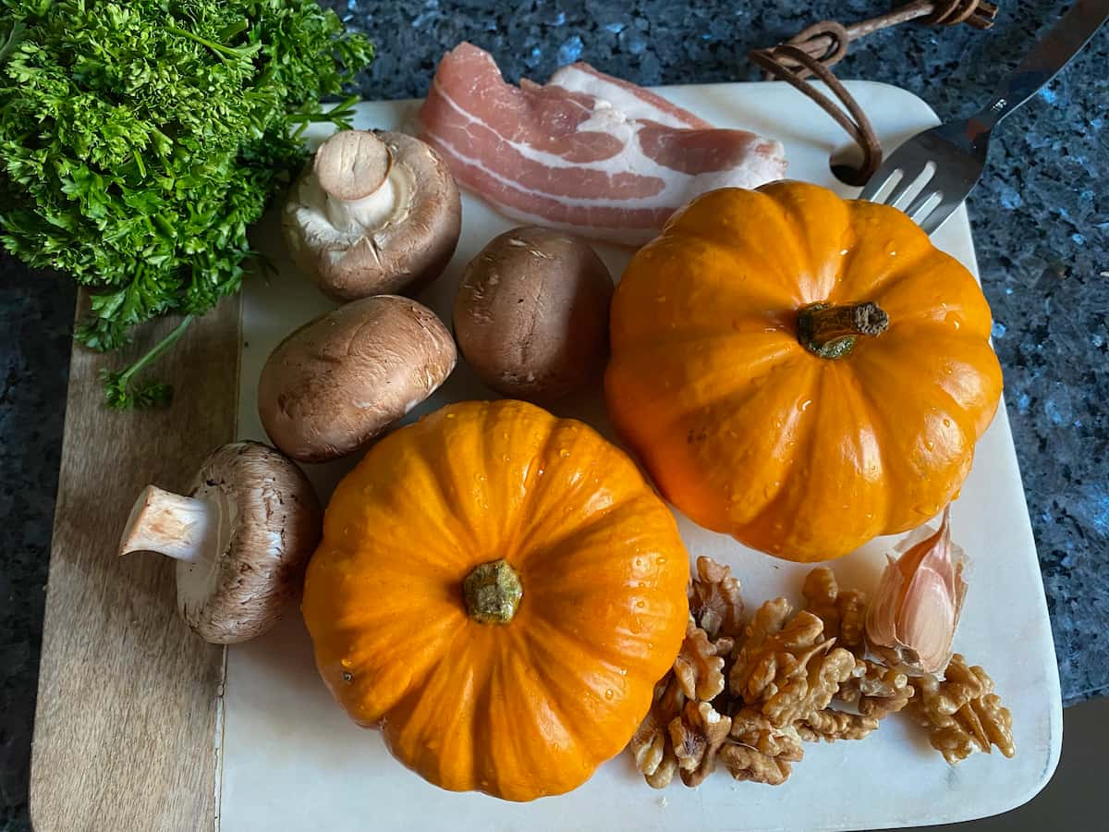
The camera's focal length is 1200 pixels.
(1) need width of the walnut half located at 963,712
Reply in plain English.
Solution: My estimate is 1 inch.
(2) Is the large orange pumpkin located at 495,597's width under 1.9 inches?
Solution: no
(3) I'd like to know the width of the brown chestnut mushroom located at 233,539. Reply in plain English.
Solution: 2 inches
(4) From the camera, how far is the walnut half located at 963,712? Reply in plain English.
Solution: Approximately 12 inches.
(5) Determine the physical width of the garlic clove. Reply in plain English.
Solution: My estimate is 1 inch.
